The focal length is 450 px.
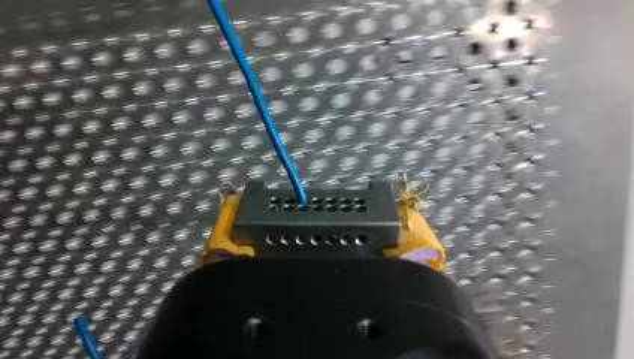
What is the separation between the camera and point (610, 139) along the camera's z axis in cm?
29.0

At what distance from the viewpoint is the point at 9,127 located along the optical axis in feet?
1.031

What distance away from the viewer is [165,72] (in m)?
0.294

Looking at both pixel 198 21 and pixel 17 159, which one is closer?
pixel 198 21

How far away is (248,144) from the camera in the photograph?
0.307m

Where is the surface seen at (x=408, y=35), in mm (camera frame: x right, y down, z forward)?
(55, -96, 277)

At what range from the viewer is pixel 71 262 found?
0.347 m

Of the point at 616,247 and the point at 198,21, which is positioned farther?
the point at 616,247

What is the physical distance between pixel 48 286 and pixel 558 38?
403 millimetres

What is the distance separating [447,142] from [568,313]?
0.527 feet

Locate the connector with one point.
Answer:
(314,220)

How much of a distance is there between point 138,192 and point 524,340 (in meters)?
0.306

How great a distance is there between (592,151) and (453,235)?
103 millimetres

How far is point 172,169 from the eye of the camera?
0.317 meters

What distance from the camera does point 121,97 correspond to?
0.302 metres

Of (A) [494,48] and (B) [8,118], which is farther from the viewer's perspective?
(B) [8,118]

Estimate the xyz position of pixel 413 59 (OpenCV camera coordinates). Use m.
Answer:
(0.059, -0.083, 0.281)

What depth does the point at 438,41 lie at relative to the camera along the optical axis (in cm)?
27.7
